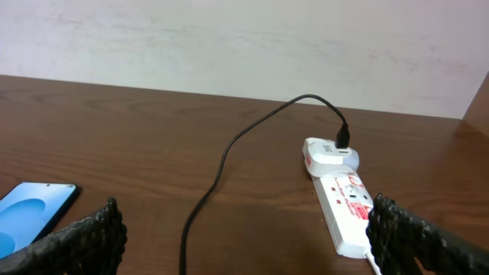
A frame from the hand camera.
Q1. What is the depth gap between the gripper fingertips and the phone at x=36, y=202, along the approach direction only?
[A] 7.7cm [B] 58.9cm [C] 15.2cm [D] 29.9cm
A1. C

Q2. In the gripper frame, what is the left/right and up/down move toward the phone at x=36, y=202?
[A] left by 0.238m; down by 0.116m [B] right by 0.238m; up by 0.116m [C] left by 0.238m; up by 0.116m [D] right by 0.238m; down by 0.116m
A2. A

